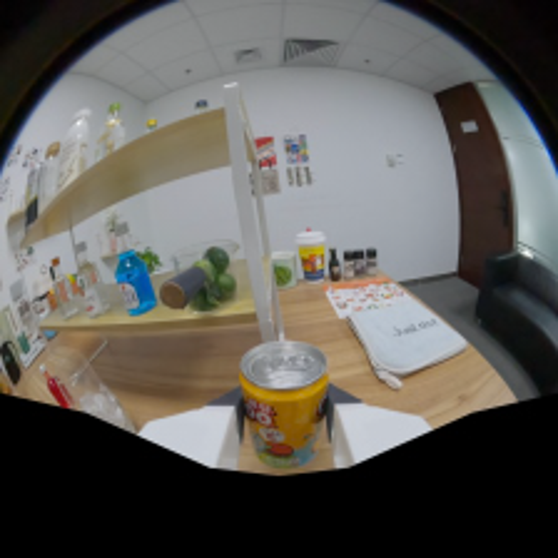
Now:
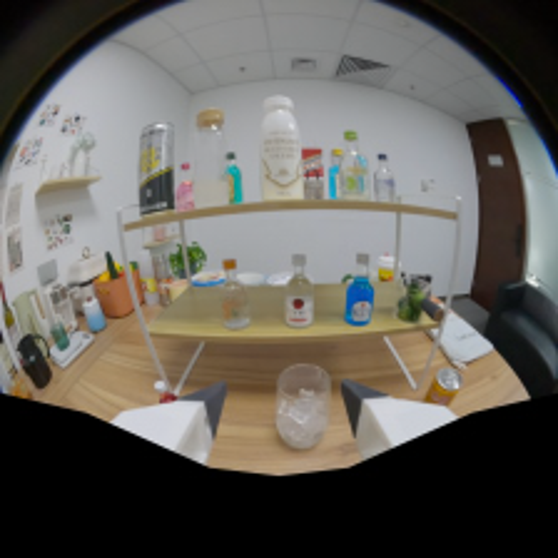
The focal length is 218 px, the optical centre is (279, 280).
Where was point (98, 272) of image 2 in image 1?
[50, 286]
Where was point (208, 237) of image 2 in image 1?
[168, 242]
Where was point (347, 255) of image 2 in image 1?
hidden
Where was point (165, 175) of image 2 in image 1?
[32, 202]
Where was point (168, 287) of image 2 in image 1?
hidden
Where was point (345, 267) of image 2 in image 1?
hidden
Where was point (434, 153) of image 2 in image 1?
[399, 126]
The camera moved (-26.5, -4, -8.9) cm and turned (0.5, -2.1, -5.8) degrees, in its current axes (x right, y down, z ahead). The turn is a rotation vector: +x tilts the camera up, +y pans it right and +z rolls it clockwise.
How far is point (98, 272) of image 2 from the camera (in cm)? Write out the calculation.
In image 1: (50, 286)
Lens distortion: too large to triangulate
Depth ≈ 66.1 cm
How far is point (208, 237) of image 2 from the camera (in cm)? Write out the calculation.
In image 1: (168, 242)
Lens distortion: too large to triangulate
Depth ≈ 206.9 cm
